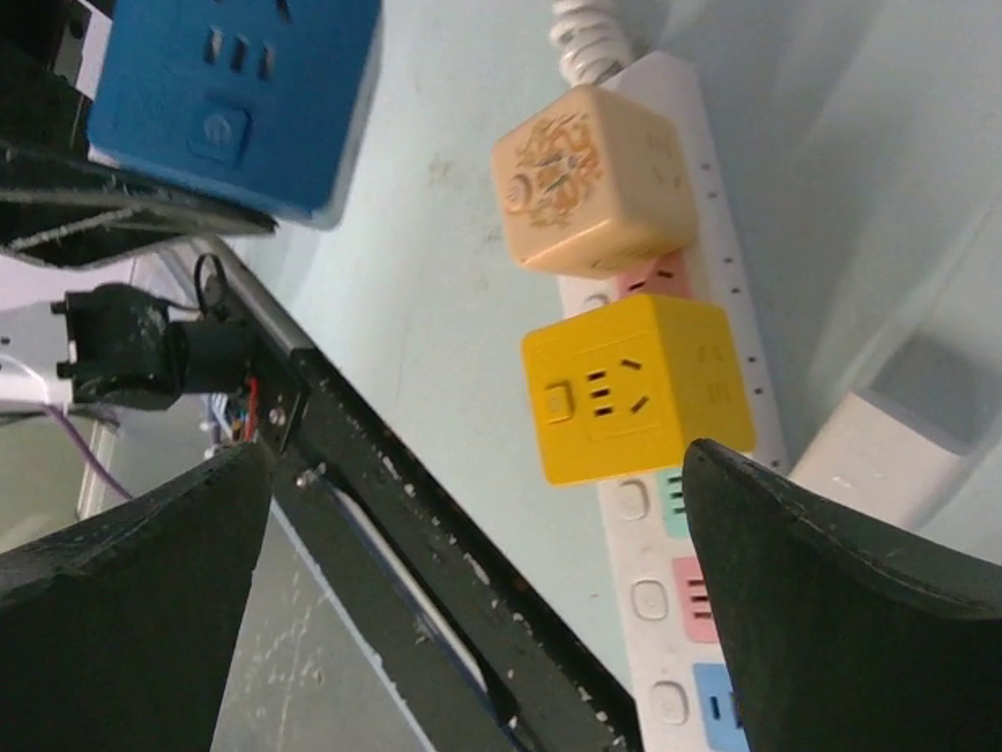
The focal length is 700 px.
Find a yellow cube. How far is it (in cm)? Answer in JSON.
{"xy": [635, 379], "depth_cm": 23.4}
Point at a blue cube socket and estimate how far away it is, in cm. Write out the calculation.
Pixel: (244, 51)
Opposite edges: (107, 47), (368, 108)
Size in the image = √((368 − 107)² + (108 − 47)²) = 268 px
Real size ≈ 6.2 cm
Depth = focal length × real size / size in the image = 700 × 6.2 / 268 = 16.2 cm
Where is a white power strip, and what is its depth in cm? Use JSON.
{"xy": [687, 713], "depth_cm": 28.3}
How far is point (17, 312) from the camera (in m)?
0.479
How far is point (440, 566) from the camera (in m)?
0.435
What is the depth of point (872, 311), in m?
0.262
